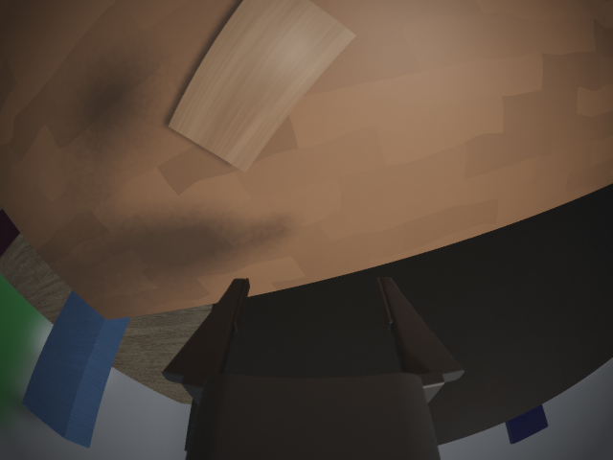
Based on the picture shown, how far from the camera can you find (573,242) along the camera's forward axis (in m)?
0.432

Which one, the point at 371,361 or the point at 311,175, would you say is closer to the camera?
the point at 311,175

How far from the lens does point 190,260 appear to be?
268 millimetres

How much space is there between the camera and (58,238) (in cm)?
24.7

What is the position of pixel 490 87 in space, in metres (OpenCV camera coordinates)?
(0.146, -0.112, 0.153)

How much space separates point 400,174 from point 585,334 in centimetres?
55.3

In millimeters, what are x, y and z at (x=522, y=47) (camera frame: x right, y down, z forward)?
(173, -146, 125)

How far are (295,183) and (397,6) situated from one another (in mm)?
157

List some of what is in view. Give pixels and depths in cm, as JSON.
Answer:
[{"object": "block", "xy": [257, 76], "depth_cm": 13.0}]

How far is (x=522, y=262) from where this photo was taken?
0.478 meters

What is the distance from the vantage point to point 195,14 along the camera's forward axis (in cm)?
12.4

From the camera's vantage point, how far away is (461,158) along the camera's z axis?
0.195 metres

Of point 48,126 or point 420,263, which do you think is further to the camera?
point 420,263

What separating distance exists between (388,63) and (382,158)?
74 millimetres

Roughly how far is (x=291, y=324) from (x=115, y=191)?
1.640 ft

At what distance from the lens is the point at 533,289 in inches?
16.56

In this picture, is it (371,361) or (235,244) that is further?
(371,361)

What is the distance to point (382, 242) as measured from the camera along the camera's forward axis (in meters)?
0.255
